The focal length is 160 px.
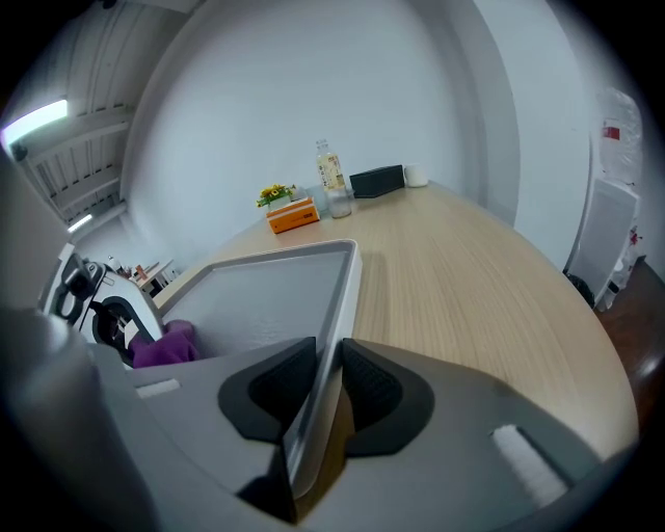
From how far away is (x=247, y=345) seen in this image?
0.441 ft

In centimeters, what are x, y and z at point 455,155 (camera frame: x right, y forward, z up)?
(57.6, 53.9, 50.9)

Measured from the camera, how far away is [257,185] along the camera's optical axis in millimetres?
921

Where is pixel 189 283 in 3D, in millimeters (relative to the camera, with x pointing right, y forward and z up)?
(-300, 259, -42)

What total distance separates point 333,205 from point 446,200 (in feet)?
1.046

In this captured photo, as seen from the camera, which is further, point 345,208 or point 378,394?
point 345,208

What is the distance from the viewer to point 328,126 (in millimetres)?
630

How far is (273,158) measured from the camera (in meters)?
0.791

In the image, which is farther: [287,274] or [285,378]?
[287,274]

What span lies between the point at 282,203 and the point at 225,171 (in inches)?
23.73

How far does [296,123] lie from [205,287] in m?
0.877

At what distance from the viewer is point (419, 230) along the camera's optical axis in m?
0.261

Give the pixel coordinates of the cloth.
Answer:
(167, 342)

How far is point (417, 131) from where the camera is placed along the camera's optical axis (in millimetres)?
539

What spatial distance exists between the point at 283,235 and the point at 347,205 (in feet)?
0.696

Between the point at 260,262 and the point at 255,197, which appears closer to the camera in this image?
the point at 260,262

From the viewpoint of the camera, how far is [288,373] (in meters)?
0.073

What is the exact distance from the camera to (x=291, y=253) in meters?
0.234
